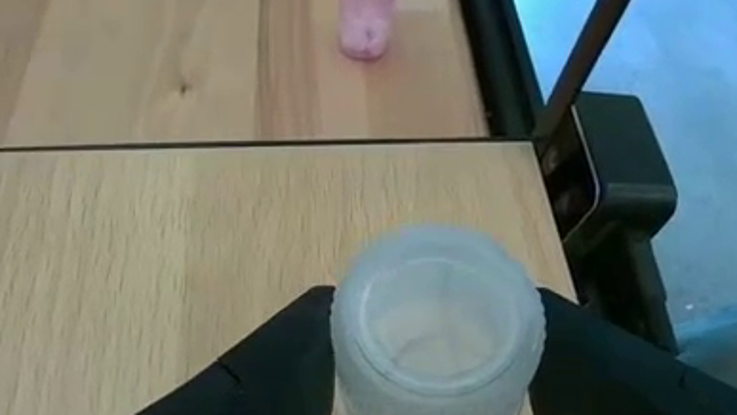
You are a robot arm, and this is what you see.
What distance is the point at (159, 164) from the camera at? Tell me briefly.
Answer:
It's 18.1 cm away.
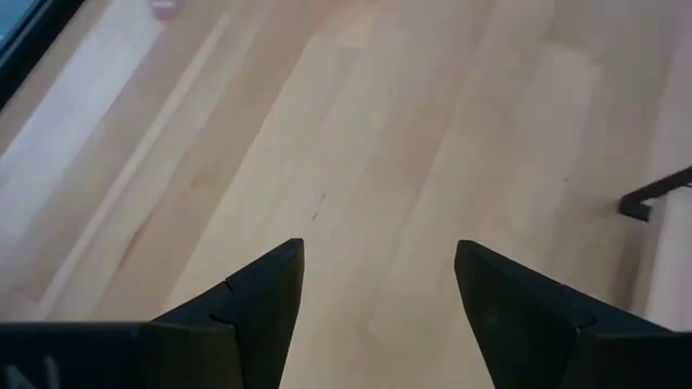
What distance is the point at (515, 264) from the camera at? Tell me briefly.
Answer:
It's 8.5 cm away.
